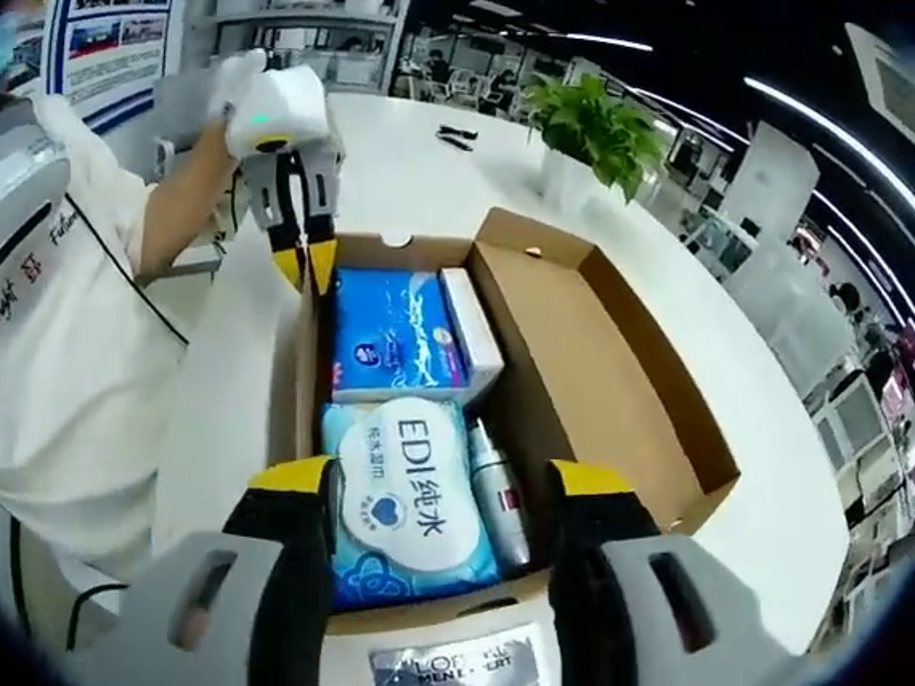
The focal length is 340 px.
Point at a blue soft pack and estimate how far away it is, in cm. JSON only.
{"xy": [395, 346], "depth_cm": 24.8}
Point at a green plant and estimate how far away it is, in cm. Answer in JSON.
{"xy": [585, 124], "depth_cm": 58.2}
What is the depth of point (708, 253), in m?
3.009
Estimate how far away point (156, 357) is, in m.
0.253
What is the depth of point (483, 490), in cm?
21.3
